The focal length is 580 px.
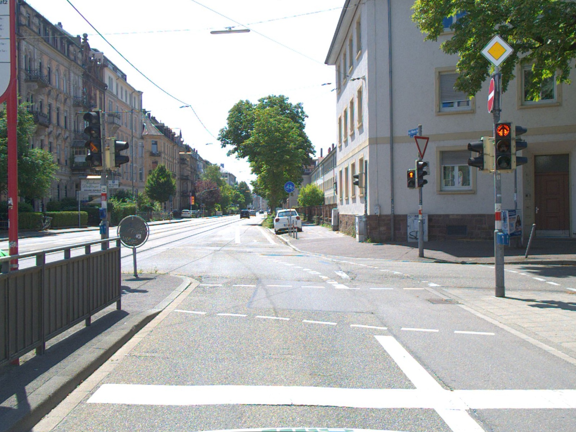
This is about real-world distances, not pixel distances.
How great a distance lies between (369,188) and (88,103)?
5464 centimetres

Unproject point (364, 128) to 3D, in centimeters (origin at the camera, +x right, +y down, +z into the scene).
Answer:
(331, -361, 2514)

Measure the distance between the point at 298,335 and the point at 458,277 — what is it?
7229 mm

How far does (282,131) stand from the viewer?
5270 cm

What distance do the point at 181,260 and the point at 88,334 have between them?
11.1 m

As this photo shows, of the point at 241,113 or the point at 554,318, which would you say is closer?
the point at 554,318

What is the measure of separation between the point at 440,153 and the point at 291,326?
17.1 meters

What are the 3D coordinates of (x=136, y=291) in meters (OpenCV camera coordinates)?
(-2.75, 1.31, 10.50)

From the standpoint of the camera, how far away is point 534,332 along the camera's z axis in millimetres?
7658

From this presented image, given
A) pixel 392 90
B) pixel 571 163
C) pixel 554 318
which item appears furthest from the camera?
pixel 392 90

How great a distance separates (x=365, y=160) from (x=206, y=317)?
17005 mm

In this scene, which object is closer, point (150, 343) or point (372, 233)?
point (150, 343)

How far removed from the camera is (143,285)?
11322 millimetres

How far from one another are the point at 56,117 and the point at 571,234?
51487 mm

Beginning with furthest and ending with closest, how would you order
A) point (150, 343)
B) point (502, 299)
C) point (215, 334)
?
1. point (502, 299)
2. point (215, 334)
3. point (150, 343)

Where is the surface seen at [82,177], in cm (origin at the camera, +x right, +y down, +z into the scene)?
(-2010, -357, 5643)

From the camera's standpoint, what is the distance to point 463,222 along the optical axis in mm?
22978

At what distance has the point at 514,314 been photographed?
8.89m

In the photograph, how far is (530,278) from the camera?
12.8 metres

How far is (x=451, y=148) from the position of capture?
910 inches

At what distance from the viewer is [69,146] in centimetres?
6246

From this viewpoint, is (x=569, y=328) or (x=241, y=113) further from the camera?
(x=241, y=113)

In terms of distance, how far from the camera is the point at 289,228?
33711 millimetres
